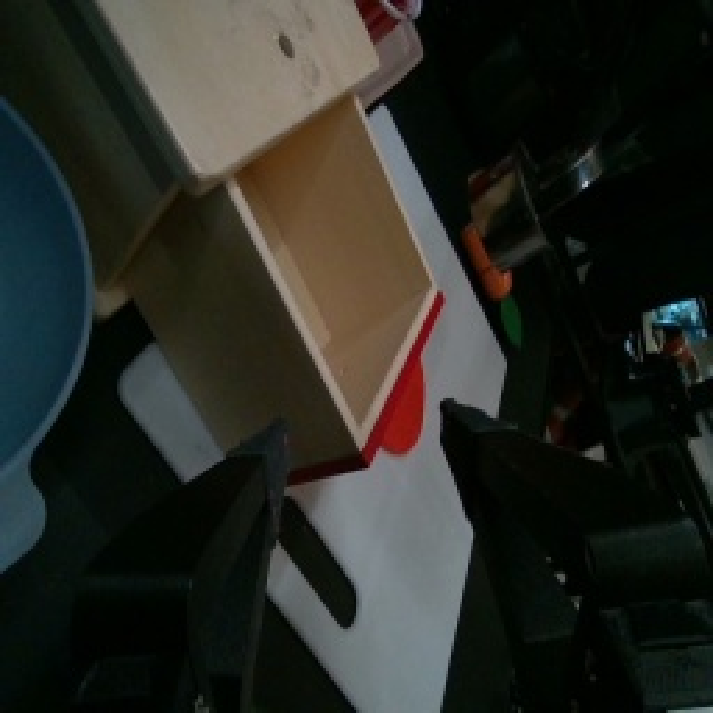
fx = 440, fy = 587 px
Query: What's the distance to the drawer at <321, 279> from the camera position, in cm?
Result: 29.6cm
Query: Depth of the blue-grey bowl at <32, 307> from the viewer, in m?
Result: 0.167m
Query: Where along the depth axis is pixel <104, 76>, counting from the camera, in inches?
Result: 5.7in
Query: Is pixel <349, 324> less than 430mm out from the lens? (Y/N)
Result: Y
